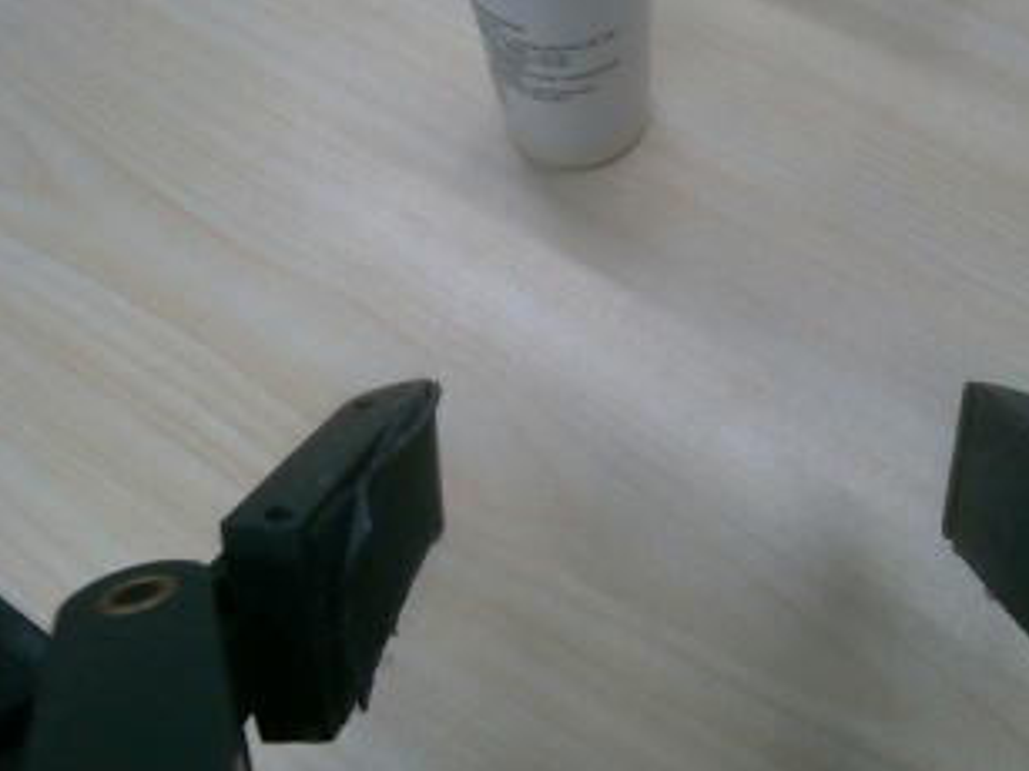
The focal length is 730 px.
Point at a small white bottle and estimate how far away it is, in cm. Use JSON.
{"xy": [564, 18], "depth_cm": 11.2}
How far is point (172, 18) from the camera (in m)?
0.163
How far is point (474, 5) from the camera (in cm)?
11.7
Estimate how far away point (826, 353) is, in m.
0.133
